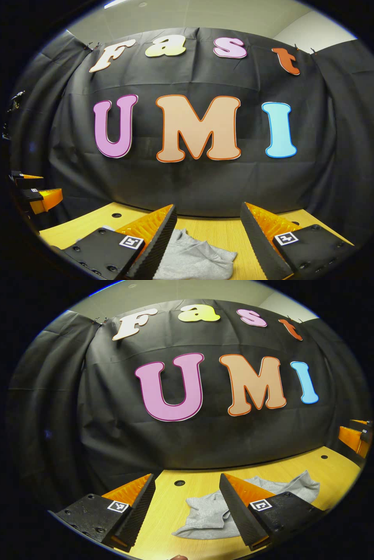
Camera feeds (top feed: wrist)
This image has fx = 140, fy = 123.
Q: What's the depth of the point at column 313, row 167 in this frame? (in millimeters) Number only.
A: 477
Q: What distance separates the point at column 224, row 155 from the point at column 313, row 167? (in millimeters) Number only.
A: 519
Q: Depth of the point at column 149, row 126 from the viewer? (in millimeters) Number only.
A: 595
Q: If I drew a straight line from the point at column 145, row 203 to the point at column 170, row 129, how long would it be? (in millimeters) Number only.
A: 435
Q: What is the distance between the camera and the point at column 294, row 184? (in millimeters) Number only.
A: 488
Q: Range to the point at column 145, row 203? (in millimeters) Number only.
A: 603
